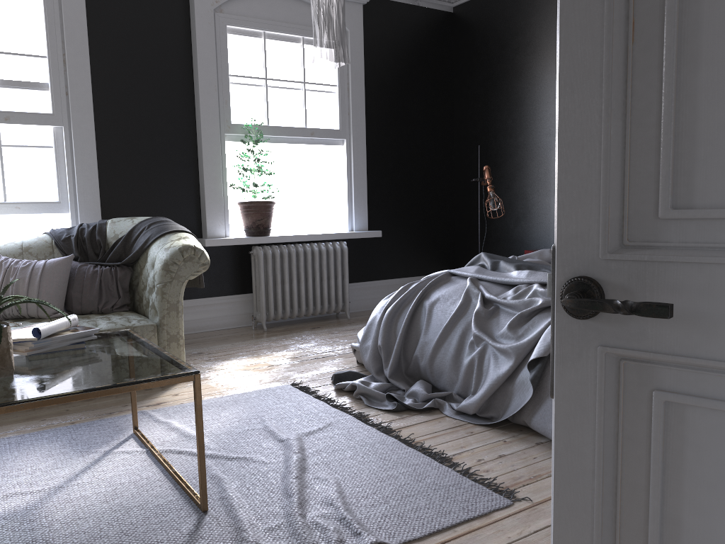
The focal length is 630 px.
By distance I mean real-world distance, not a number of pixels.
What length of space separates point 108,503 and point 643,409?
2175 millimetres

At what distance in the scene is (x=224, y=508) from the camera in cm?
246

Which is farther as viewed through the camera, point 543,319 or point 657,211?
point 543,319

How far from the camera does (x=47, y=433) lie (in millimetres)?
3353

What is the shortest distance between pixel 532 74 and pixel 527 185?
116cm

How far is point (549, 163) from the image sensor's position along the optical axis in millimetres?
6526

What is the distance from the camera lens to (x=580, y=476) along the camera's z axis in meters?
1.18

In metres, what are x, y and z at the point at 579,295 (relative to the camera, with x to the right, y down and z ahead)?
(0.38, 0.02, 1.10)

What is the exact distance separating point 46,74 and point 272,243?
2.50m

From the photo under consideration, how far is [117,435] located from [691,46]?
3.15 meters

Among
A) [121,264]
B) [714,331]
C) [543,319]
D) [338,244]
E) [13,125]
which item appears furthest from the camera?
[338,244]

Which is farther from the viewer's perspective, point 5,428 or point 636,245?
point 5,428

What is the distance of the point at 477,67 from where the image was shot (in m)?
7.27

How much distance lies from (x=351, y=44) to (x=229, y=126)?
1666 mm

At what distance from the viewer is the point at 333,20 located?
299cm

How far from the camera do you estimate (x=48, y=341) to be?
8.74 feet

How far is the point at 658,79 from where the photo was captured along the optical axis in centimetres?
103

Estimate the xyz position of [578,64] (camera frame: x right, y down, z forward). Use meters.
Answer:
(0.38, -0.39, 1.10)

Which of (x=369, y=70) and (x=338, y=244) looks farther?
(x=369, y=70)

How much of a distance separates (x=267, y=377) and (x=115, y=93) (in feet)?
9.88

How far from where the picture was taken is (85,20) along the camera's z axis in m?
5.23

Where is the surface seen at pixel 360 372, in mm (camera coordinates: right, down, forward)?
(-18, 626, 4487)

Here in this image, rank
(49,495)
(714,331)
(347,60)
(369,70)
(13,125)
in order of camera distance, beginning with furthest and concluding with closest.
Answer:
(369,70) → (13,125) → (347,60) → (49,495) → (714,331)
